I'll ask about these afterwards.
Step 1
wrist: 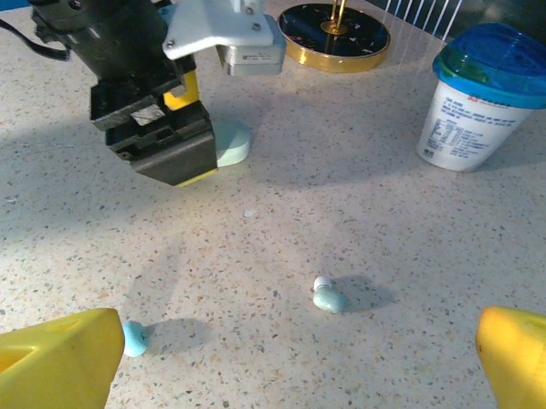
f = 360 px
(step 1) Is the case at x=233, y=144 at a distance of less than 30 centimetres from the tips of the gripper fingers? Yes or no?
yes
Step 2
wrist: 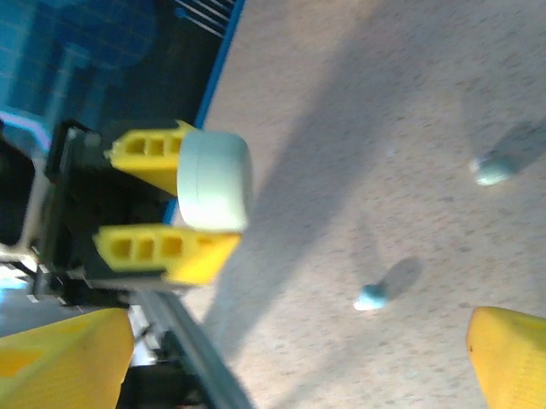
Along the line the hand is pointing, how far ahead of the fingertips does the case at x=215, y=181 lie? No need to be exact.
6 centimetres
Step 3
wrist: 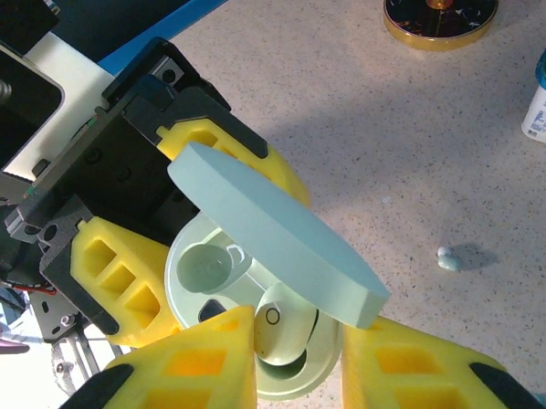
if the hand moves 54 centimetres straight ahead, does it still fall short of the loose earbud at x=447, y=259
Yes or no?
no
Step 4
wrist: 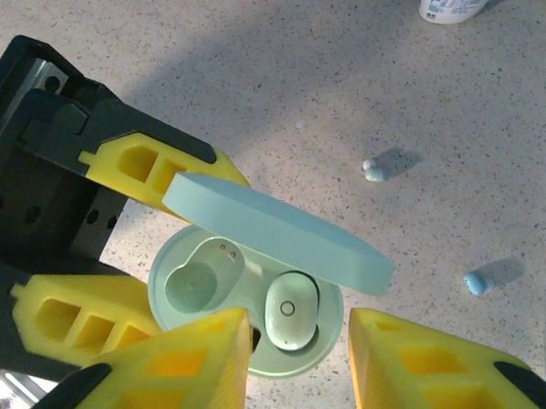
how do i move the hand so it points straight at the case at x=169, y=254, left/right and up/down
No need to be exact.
left: 4 centimetres, up: 1 centimetre
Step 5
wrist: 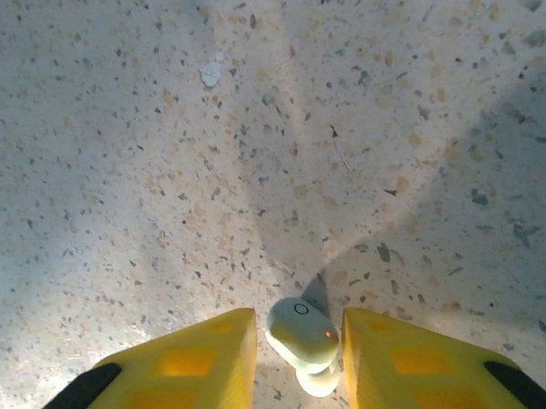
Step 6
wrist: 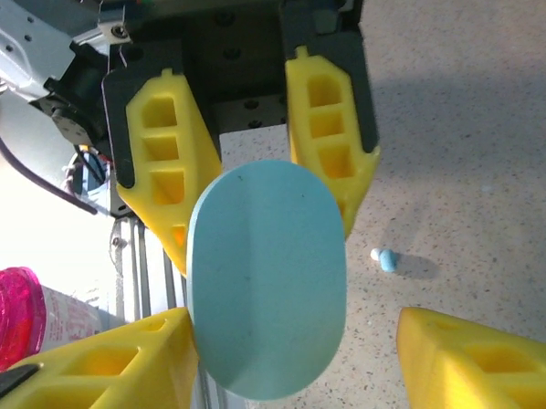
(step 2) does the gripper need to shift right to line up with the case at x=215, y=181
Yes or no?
no
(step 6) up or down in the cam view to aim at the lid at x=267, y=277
up
